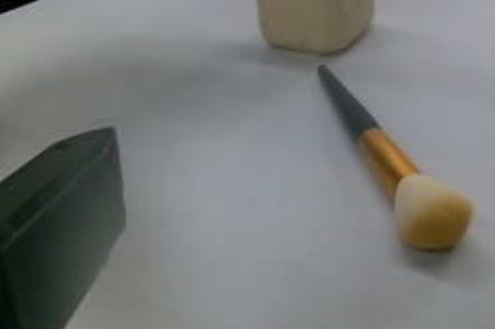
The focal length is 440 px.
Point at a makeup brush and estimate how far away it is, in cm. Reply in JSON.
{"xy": [431, 208], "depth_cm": 17.7}
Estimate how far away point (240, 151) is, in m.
0.265
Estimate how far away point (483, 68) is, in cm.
31.1
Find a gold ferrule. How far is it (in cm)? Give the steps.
Location: (390, 165)
Edges: (372, 171), (398, 148)
Span in the image = √((398 - 372)² + (171 - 148)²) = 35 px
Real span ≈ 1.8 cm
Distance from the camera = focal length × real span / span in the image = 440 × 1.8 / 35 = 22.6 cm
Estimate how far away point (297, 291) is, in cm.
18.2
